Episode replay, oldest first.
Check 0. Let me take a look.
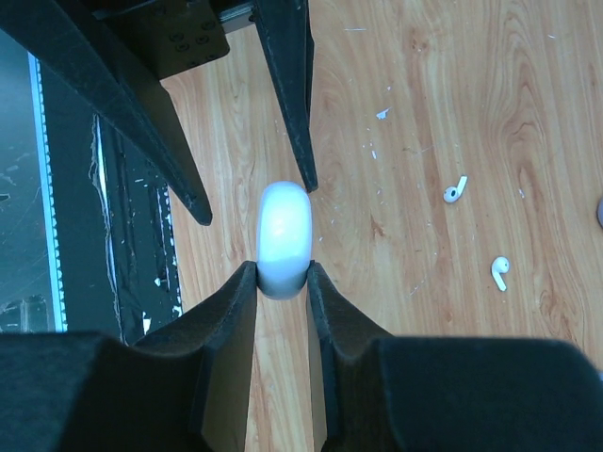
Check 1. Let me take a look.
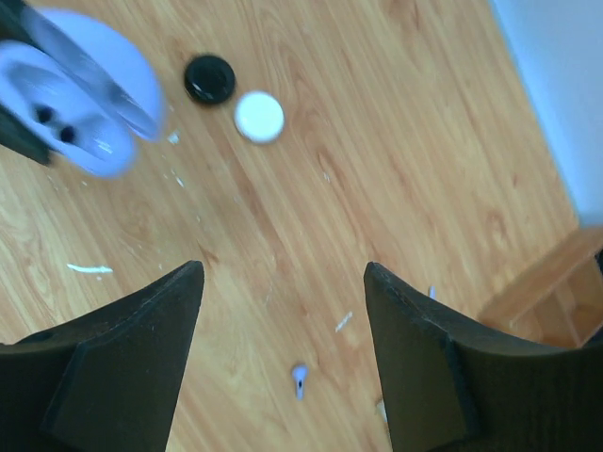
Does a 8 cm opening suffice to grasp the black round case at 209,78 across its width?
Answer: Yes.
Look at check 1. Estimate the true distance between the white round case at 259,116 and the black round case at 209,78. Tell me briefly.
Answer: 5.7 cm
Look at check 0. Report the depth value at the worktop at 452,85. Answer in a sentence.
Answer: It's 37.1 cm away.
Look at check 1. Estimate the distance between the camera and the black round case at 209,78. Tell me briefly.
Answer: Estimated at 34.0 cm.
